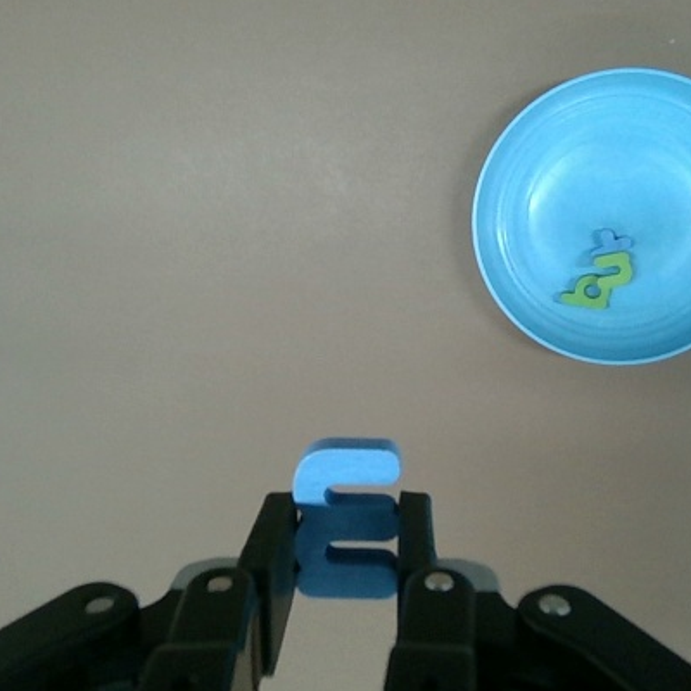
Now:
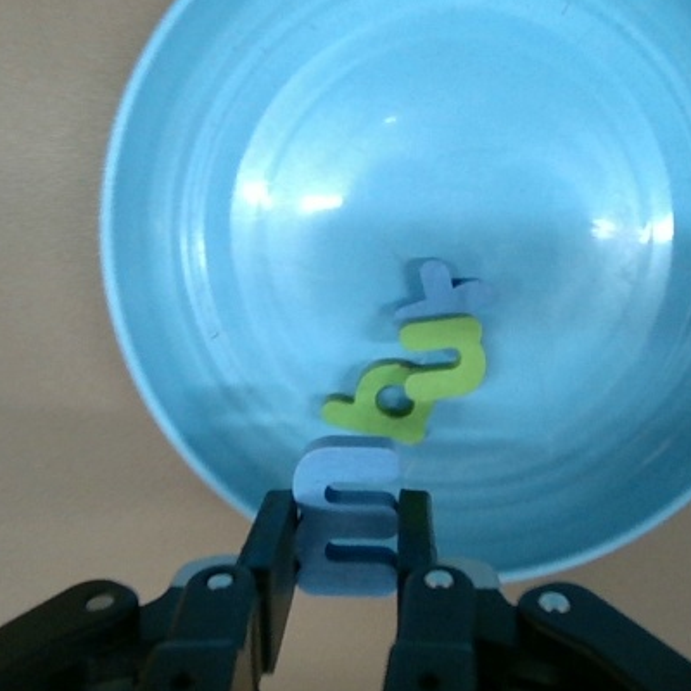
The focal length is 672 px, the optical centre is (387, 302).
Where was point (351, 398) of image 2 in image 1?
[573, 291]
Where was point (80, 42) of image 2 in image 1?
[449, 152]
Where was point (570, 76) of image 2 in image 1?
[662, 143]
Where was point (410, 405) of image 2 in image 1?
[599, 292]
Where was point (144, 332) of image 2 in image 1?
[489, 268]
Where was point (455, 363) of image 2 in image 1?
[618, 272]
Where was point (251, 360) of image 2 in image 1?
[528, 278]
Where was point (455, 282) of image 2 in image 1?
[615, 238]
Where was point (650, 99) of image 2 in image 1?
out of view
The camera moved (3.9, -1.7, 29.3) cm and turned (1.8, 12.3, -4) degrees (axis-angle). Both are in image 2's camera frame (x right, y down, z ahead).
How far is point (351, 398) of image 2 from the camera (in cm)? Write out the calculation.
In image 1: (573, 291)
Lens distortion: small
With the camera's turn undone = (573, 291) rotated by (-1.8, -12.3, 4) degrees = (424, 320)
Shift in y = 320 - 398 = -78 px
Pixels from centre = 320 - 302 = 18 px
Depth = (focal length * move down - pixels from centre * move ahead) / shift = (672 * (-1.7) - 18 * 29.3) / (-78) = (-1142.4 - 527.4) / (-78) = -1669.8 / (-78) = 21.4 cm
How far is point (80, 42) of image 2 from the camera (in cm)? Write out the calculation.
In image 1: (449, 152)
Lens distortion: small
With the camera's turn undone = (449, 152) rotated by (-1.8, -12.3, 4) degrees = (314, 173)
Shift in x = 314 - 80 = 234 px
Pixels from centre = 314 - 387 = -73 px
Depth = (focal length * move right - pixels from centre * move ahead) / shift = (672 * 3.9 - (-73) * 29.3) / 234 = (2620.8 - (-2138.9)) / 234 = 4759.7 / 234 = 20.3 cm
